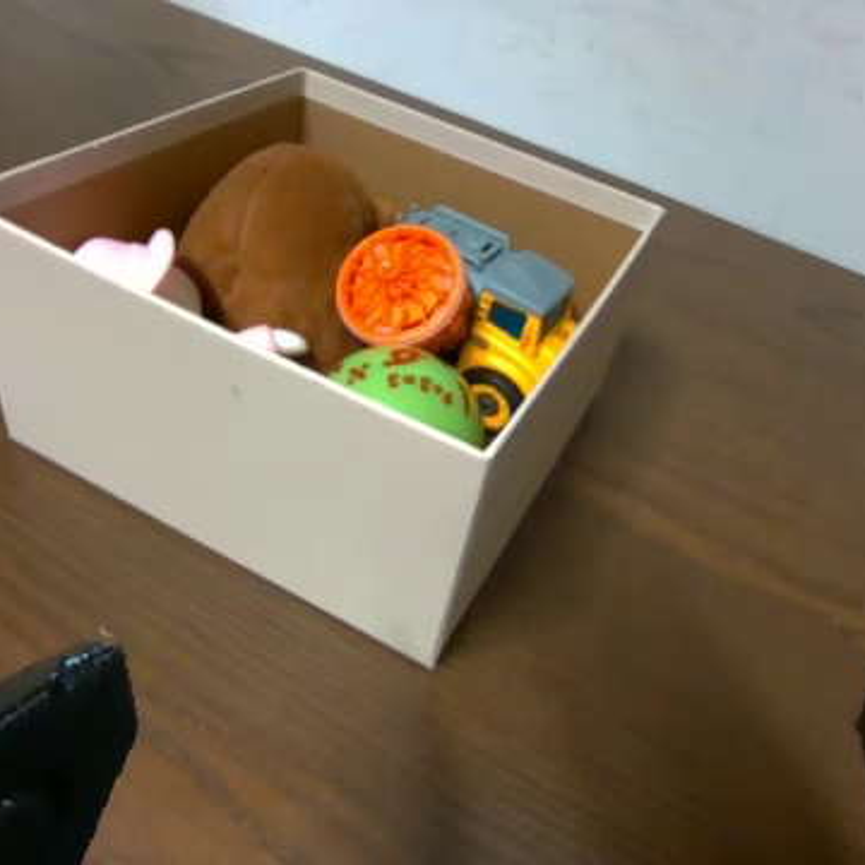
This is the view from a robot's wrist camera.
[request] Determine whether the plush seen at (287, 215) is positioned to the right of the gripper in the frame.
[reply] No
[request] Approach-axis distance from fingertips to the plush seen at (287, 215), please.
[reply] 0.239m
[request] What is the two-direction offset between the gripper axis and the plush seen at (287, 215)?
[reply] 0.081m to the left, then 0.021m up
